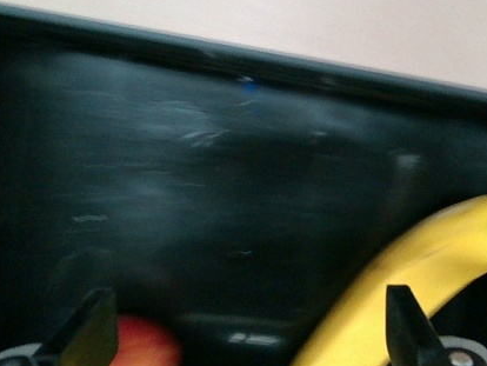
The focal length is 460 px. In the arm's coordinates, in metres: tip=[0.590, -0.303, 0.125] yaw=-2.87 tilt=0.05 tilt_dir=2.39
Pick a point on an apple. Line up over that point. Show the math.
Apple: at (138, 360)
Spot straight below the gripper: (260, 196)
Gap right in the picture ~ -0.067 m
Gap up in the picture ~ -0.075 m
Picture right, in the arm's axes = (cos(yaw), sin(yaw)) = (cos(-2.87), sin(-2.87)) = (-0.963, -0.268)
Picture up, in the arm's axes = (-sin(yaw), cos(yaw)) = (0.268, -0.963)
Move = gap right * picture right + gap up * picture up = -0.067 * (-0.963, -0.268) + (-0.075) * (0.268, -0.963) = (0.044, 0.090) m
Target = tip + move = (0.590, -0.303) + (0.044, 0.090) = (0.634, -0.213) m
Length of the move = sqrt(0.044**2 + 0.090**2) = 0.100 m
Lined up already (within 0.02 m)? 0.100 >= 0.02, so no
